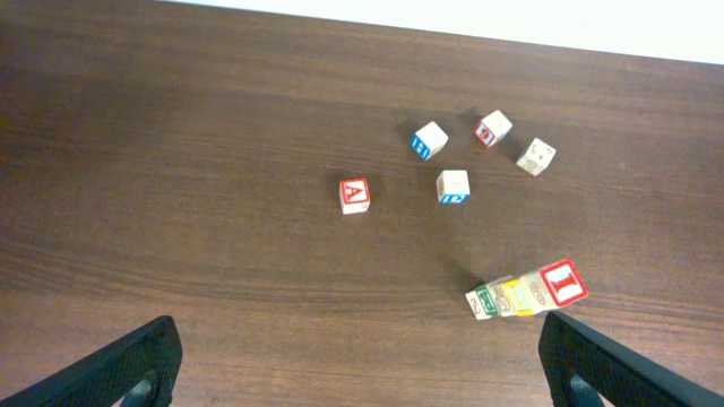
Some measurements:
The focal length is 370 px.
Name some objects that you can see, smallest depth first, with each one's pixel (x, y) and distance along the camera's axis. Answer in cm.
1. white letter cube: [558, 285], 27.4 cm
2. white letter cube: [503, 305], 34.1 cm
3. white letter cube: [354, 195], 41.6 cm
4. white letter cube: [453, 187], 43.2 cm
5. white letter cube: [430, 139], 45.2 cm
6. white letter cube: [539, 155], 45.9 cm
7. white letter cube: [492, 128], 46.8 cm

